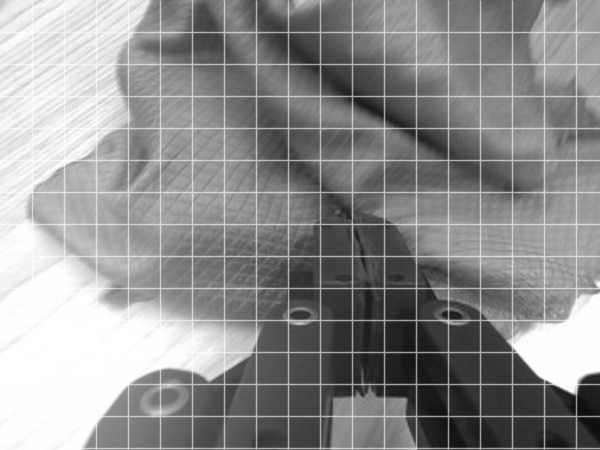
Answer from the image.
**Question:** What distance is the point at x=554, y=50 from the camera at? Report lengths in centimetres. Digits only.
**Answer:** 14.3

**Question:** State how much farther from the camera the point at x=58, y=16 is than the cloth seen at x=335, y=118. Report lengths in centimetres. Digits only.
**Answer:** 5.3

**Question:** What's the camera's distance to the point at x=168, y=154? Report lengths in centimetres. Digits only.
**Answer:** 9.2

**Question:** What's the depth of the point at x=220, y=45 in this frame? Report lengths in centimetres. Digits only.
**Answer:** 11.5

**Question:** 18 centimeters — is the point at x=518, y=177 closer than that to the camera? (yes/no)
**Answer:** Yes

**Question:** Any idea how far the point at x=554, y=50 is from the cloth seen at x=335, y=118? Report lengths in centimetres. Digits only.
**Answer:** 9.2

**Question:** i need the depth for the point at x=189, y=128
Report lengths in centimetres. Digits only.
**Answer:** 9.6

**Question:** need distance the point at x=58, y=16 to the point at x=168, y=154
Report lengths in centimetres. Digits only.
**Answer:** 11.7

